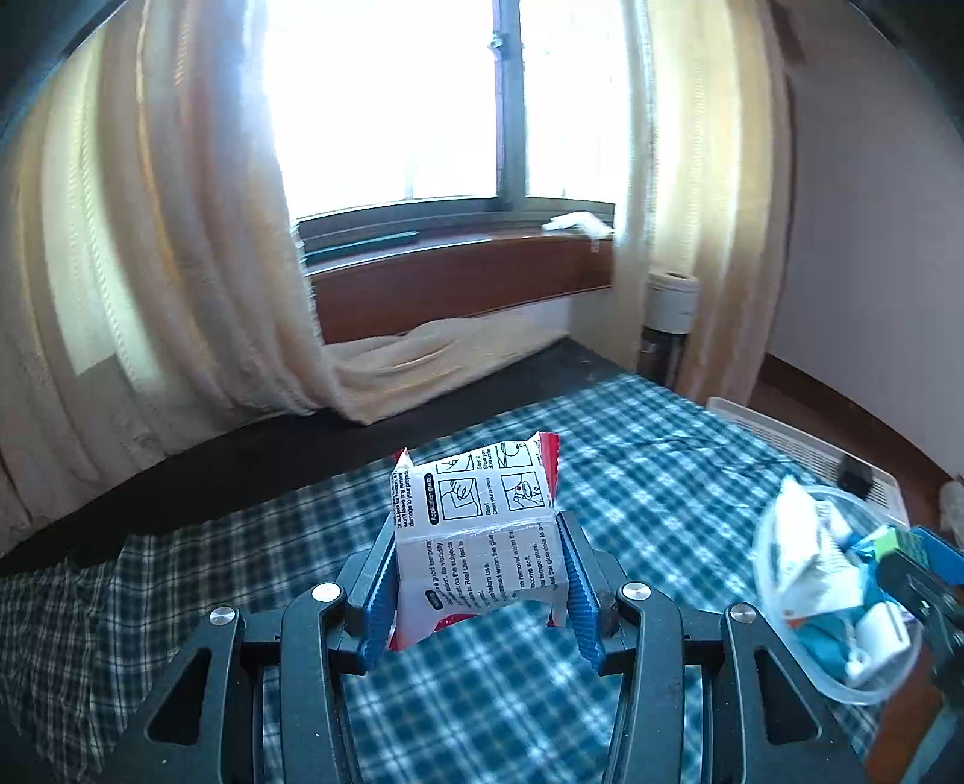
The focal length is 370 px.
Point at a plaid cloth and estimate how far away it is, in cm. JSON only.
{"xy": [497, 698], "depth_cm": 17.9}
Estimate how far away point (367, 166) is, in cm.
46.7
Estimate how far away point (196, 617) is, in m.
0.20
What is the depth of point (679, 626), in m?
0.06
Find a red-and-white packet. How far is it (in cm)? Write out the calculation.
Location: (476, 532)
Edges: (396, 545), (558, 535)
Apparent size = √((558 − 396)² + (545 − 535)²) = 162 px
Physical size ≈ 4.5 cm
Depth = focal length × physical size ÷ apparent size = 370 × 4.5 ÷ 162 = 10.3 cm
